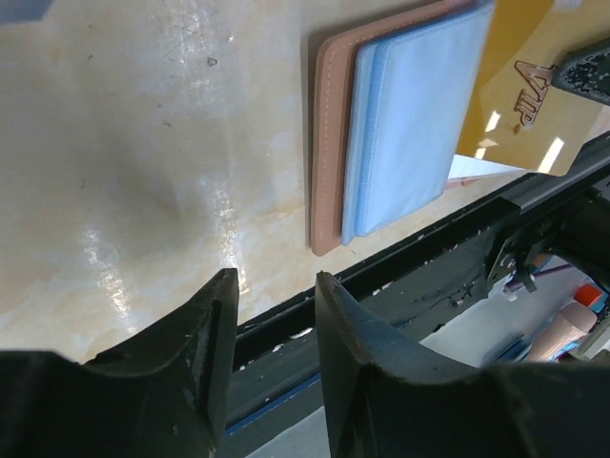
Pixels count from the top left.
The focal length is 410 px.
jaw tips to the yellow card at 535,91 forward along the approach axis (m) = 0.075
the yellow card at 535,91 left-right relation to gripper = right
